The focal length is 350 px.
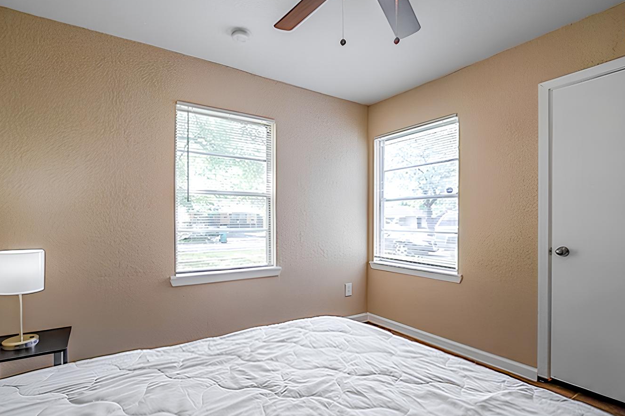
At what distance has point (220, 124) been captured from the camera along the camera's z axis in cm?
309

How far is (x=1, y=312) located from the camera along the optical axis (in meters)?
1.99

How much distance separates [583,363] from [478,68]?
7.79ft

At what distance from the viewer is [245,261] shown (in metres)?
3.18

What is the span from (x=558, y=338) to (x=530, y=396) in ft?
5.73

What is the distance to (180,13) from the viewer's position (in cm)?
229

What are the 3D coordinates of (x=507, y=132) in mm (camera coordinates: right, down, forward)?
(1521, -588, 3004)

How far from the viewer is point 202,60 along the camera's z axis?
116 inches

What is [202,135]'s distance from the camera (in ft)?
9.73

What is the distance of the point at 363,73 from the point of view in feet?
11.0

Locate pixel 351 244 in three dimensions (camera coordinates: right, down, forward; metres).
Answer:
(0.41, 0.42, 3.97)

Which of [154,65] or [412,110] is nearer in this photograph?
[154,65]

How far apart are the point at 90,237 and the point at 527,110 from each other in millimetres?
3386

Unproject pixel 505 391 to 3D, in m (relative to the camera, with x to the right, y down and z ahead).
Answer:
(0.67, 0.65, 1.29)

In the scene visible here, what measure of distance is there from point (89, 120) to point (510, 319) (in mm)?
3540

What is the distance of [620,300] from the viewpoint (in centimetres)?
243

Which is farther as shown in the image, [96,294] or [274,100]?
[274,100]

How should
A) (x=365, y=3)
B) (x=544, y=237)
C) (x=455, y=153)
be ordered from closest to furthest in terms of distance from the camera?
1. (x=365, y=3)
2. (x=544, y=237)
3. (x=455, y=153)

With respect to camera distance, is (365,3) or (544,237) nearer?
(365,3)

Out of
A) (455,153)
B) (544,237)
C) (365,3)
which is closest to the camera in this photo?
(365,3)

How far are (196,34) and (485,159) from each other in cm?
252

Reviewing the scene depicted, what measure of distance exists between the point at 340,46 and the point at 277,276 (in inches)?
81.1

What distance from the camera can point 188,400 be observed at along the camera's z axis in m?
1.11
